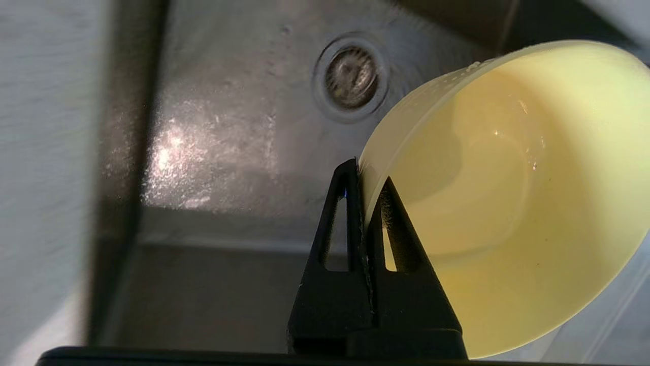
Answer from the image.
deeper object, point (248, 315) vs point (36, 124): point (248, 315)
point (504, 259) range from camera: 0.167 m
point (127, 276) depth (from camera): 0.360 m
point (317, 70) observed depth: 0.415 m
